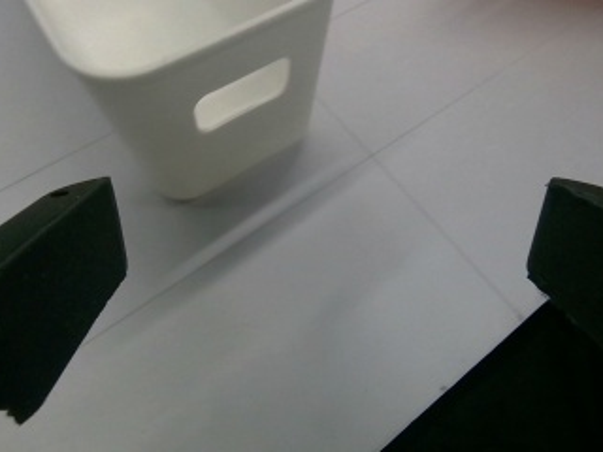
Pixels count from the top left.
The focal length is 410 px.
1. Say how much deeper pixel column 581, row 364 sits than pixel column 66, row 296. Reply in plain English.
108 millimetres farther.
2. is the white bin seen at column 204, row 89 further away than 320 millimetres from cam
no
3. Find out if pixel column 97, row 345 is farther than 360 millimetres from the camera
no
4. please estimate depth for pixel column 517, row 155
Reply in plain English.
222 millimetres, roughly.
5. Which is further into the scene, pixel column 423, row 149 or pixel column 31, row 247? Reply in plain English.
Pixel column 423, row 149, by depth.
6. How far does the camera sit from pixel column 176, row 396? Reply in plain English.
About 168 millimetres from the camera.
